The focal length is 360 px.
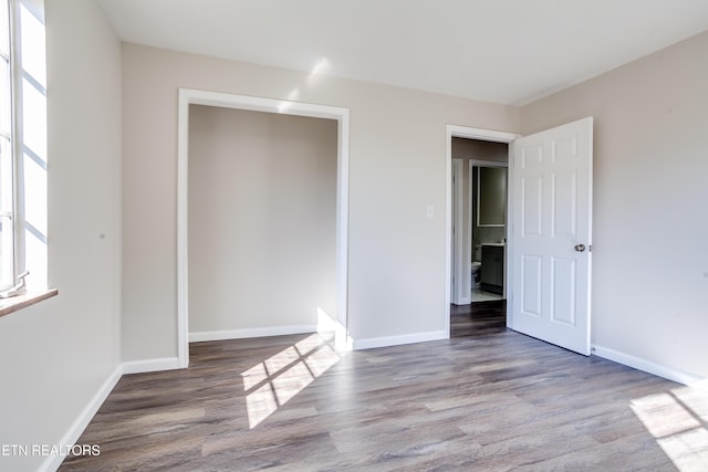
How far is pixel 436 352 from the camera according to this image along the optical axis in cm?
322

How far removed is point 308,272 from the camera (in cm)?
386

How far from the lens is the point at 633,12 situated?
2.22 metres

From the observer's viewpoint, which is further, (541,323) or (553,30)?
(541,323)

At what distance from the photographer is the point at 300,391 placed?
241 centimetres

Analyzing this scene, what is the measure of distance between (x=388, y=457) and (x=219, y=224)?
2.62 metres

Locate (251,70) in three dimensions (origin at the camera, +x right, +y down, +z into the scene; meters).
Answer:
(-0.84, -1.35, 2.93)

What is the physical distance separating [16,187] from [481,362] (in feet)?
10.3

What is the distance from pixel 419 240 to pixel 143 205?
7.78 ft

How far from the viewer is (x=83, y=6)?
6.43 feet

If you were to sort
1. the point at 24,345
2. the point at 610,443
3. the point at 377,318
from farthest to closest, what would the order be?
the point at 377,318 > the point at 610,443 > the point at 24,345

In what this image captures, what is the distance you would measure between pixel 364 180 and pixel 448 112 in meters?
1.17

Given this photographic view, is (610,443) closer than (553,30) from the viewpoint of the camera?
Yes

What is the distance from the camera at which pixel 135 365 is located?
267cm

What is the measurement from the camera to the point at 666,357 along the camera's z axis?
2654 millimetres

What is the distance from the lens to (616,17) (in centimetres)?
227

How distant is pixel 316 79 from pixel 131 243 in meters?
2.00

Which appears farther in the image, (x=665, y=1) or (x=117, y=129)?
(x=117, y=129)

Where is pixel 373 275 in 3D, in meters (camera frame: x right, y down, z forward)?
(0.18, 0.37, 3.32)

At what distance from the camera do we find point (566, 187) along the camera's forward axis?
3.27 metres

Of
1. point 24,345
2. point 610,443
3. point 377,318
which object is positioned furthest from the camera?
point 377,318

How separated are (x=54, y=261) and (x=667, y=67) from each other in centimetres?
404

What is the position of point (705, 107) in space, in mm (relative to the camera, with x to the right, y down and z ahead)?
(2390, -873, 2445)
